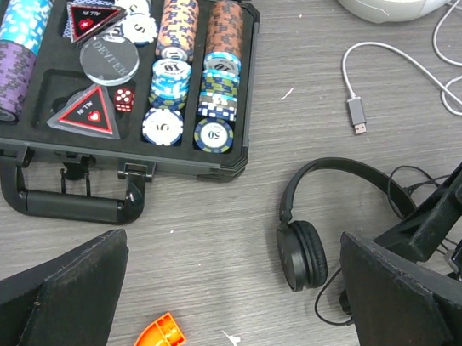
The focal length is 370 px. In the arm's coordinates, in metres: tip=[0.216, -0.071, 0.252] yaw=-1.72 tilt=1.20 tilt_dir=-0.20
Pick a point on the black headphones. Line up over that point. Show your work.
Black headphones: pixel (300, 246)
Spot straight below the gripper: (205, 287)
Offset right in the image ≈ 0.083 m
Offset up in the image ≈ 0.032 m
Image right, in the arm's axes = (cos(yaw), sin(yaw)) = (cos(-1.72), sin(-1.72)) = (-0.149, -0.989)
Image up, in the arm's axes = (-sin(yaw), cos(yaw)) = (0.989, -0.149)
Move = offset right × image right + offset up × image up = 0.083 × (-0.149, -0.989) + 0.032 × (0.989, -0.149) = (0.019, -0.087) m
New position = tip + move = (0.216, -0.071) + (0.019, -0.087) = (0.235, -0.158) m
Distance to move = √(0.019² + (-0.087)²) = 0.089 m
Already lined up (within 0.02 m)? 0.089 ≥ 0.02, so no
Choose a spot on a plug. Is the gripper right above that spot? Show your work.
Plug: pixel (355, 106)
Spot straight below the gripper: (205, 287)
Offset right in the image ≈ 0.178 m
Offset up in the image ≈ 0.218 m
Image right, in the arm's axes = (cos(yaw), sin(yaw)) = (cos(-1.72), sin(-1.72)) = (-0.149, -0.989)
Image up, in the arm's axes = (-sin(yaw), cos(yaw)) = (0.989, -0.149)
Move = offset right × image right + offset up × image up = 0.178 × (-0.149, -0.989) + 0.218 × (0.989, -0.149) = (0.189, -0.209) m
New position = tip + move = (0.216, -0.071) + (0.189, -0.209) = (0.405, -0.280) m
Distance to move = √(0.189² + (-0.209)²) = 0.282 m
Lined up (within 0.02 m)? 0.282 ≥ 0.02, so no
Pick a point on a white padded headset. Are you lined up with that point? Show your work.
White padded headset: pixel (380, 7)
Spot straight below the gripper: (205, 287)
Offset right in the image ≈ 0.211 m
Offset up in the image ≈ 0.346 m
Image right, in the arm's axes = (cos(yaw), sin(yaw)) = (cos(-1.72), sin(-1.72)) = (-0.149, -0.989)
Image up, in the arm's axes = (-sin(yaw), cos(yaw)) = (0.989, -0.149)
Move = offset right × image right + offset up × image up = 0.211 × (-0.149, -0.989) + 0.346 × (0.989, -0.149) = (0.311, -0.260) m
New position = tip + move = (0.216, -0.071) + (0.311, -0.260) = (0.527, -0.331) m
Distance to move = √(0.311² + (-0.260)²) = 0.405 m
Lined up (within 0.02 m)? 0.405 ≥ 0.02, so no
